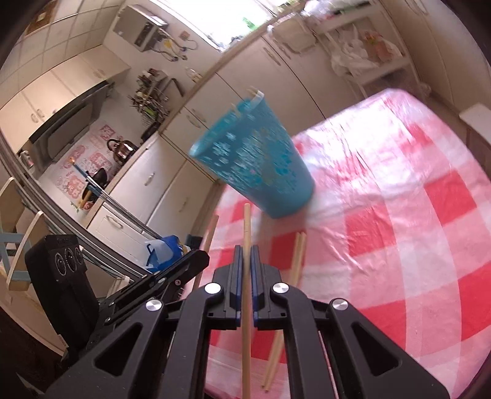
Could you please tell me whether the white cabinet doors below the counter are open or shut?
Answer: The white cabinet doors below the counter are shut.
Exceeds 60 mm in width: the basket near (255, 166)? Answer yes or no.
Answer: Yes
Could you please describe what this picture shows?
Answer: The picture shows a tilted view of a kitchen, with a black gripper in front of a table that has a checked cloth, a blue basket and some thin wooden sticks on it, and with white cabinets and a stove in the background.
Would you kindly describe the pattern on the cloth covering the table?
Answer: The cloth has a checked pattern in red, pink and white.
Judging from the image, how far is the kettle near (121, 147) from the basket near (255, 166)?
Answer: 1691 mm
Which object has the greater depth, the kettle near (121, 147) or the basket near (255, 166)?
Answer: The kettle
